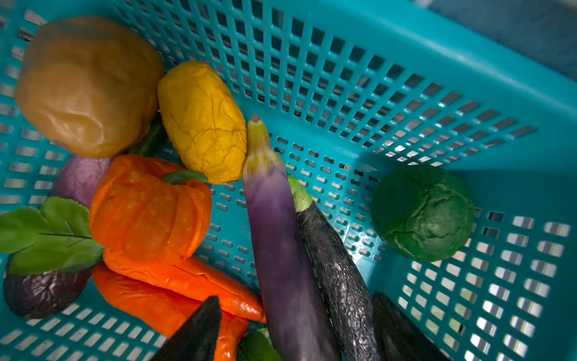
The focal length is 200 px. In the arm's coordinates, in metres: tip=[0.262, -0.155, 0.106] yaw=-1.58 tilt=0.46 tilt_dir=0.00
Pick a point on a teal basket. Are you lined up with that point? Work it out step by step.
Teal basket: at (406, 62)
Going straight down, the gripper lands at: (291, 269)
Error right in the picture ≈ 0.049 m
Error up in the picture ≈ 0.101 m
Picture right, in the arm's axes = (cos(yaw), sin(yaw)) = (cos(-1.58), sin(-1.58)) = (-0.009, -1.000)
Picture up, in the arm's axes = (-sin(yaw), cos(yaw)) = (1.000, -0.009)
Move = error right × picture right + error up × picture up = 0.049 × (-0.009, -1.000) + 0.101 × (1.000, -0.009) = (0.101, -0.050) m
New position = tip + move = (0.262, -0.155) + (0.101, -0.050) = (0.363, -0.205) m
Length of the move = √(0.101² + (-0.050)²) = 0.113 m
Lined up (within 0.02 m)? 0.113 ≥ 0.02, so no
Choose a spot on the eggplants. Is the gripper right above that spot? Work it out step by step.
Eggplants: at (281, 235)
Going straight down, the gripper lands at: (291, 269)
Error right in the picture ≈ -0.007 m
Error up in the picture ≈ 0.021 m
Picture right, in the arm's axes = (cos(yaw), sin(yaw)) = (cos(-1.58), sin(-1.58)) = (-0.009, -1.000)
Picture up, in the arm's axes = (-sin(yaw), cos(yaw)) = (1.000, -0.009)
Move = error right × picture right + error up × picture up = -0.007 × (-0.009, -1.000) + 0.021 × (1.000, -0.009) = (0.021, 0.007) m
New position = tip + move = (0.262, -0.155) + (0.021, 0.007) = (0.283, -0.148) m
Length of the move = √(0.021² + 0.007²) = 0.022 m
Lined up (within 0.02 m)? 0.022 ≥ 0.02, so no
